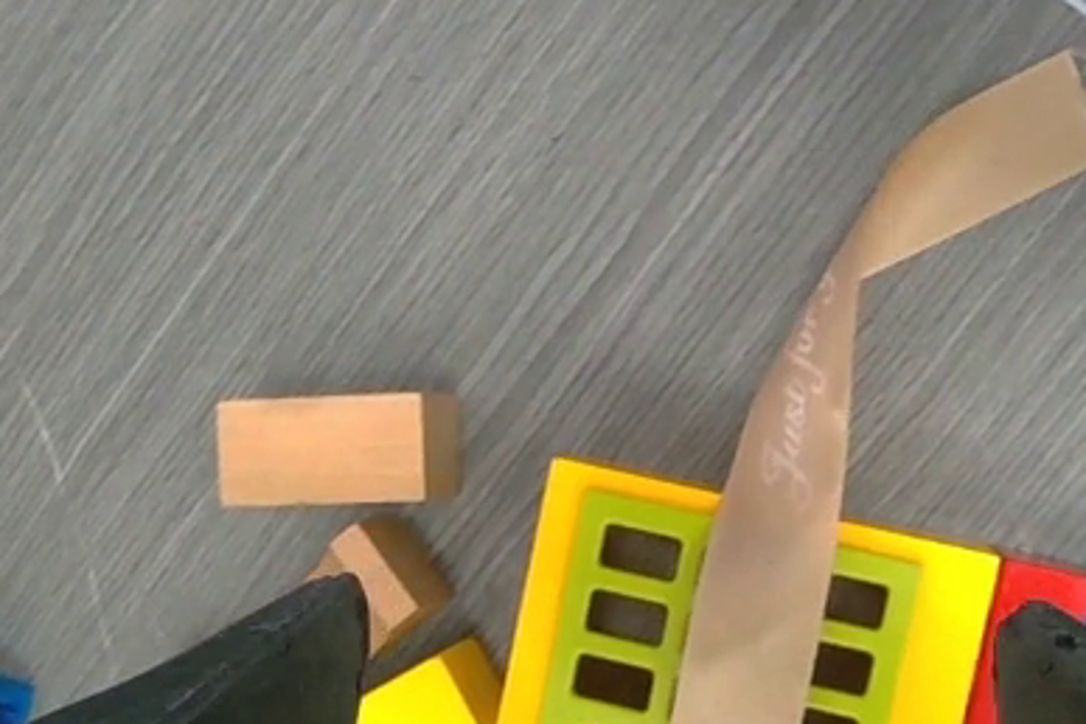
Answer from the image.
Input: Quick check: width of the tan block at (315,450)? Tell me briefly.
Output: It's about 2.5 centimeters across.
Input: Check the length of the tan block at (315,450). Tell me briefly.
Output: Roughly 5.4 centimeters.
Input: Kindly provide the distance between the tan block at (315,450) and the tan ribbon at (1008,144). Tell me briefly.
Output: Straight line: 17.2 centimeters.
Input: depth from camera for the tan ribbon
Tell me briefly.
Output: Roughly 27.4 centimeters.
